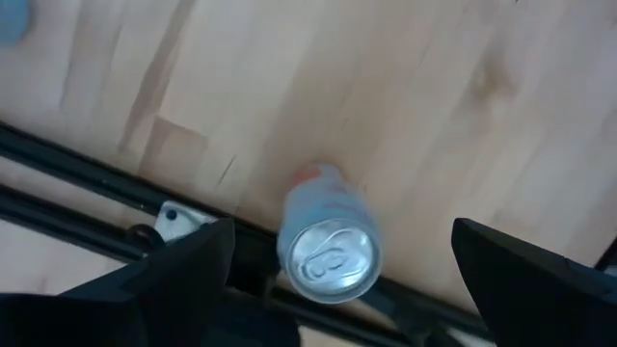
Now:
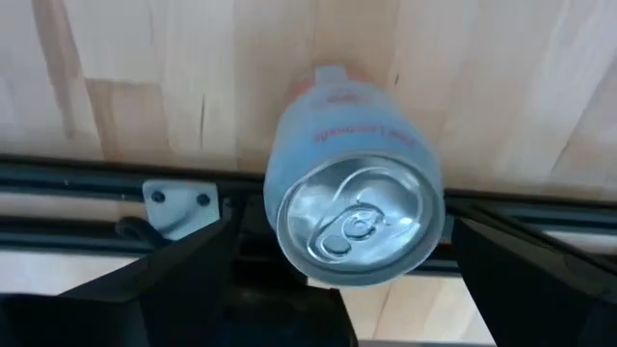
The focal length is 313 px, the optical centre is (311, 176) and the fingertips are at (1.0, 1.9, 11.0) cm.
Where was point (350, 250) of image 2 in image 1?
[324, 275]
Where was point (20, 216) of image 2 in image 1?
[39, 196]
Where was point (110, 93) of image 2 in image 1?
[169, 131]
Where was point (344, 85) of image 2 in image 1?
[340, 181]
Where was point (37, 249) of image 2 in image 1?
[50, 232]
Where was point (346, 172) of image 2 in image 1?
[336, 228]
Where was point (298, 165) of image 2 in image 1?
[311, 217]
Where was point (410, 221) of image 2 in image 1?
[362, 266]
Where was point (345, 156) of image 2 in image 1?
[340, 219]
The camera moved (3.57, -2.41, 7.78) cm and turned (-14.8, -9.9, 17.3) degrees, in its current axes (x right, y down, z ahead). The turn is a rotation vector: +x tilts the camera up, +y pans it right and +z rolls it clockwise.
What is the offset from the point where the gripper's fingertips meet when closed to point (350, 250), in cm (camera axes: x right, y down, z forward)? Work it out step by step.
In image 1: (324, 275)
Lens distortion: small
Without the rotation = (324, 275) rotated by (14.8, 9.9, -17.3) degrees = (394, 177)
Shift in y = 177 - 250 = -73 px
Pixels from centre = 177 - 176 = 1 px
Depth = (focal length · move down - pixels from centre · move ahead) / shift = (313 · (-2.41) - 1 · 7.78) / (-73) = (-754.33 - 7.78) / (-73) = -762.11 / (-73) = 10.4 cm
Right of the camera = (x - centre x) · depth / focal length = (350 - 311) · 10.4 / 313 = 1.3 cm
Down from the camera = (y - centre y) · depth / focal length = (250 - 176) · 10.4 / 313 = 2.5 cm
Offset = (right, down, depth) - fingertips = (1.3, 2.5, 10.4) - (1.0, 1.9, 11.0) = (0.3, 0.6, -0.6) cm
Is that point where the fingertips would close? yes
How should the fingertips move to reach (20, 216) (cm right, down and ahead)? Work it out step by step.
In image 1: (39, 196)
Lens distortion: small
Without the rotation = (39, 196) rotated by (14.8, 9.9, -17.3) degrees = (128, 181)
Shift in x = 128 - 20 = 108 px
Pixels from centre = 128 - 311 = -183 px
Depth = (focal length · move right - pixels from centre · move ahead) / shift = (313 · 3.57 - (-183) · 7.78) / 108 = (1117.41 - (-1423.74)) / 108 = 2541.15 / 108 = 23.5 cm
Right of the camera ≈ -22.1 cm
Down from the camera ≈ 3.0 cm
Offset = (right, down, depth) - fingertips = (-22.1, 3.0, 23.5) - (1.0, 1.9, 11.0) = (-23.1, 1.1, 12.5) cm
Is that point where the fingertips would close? no
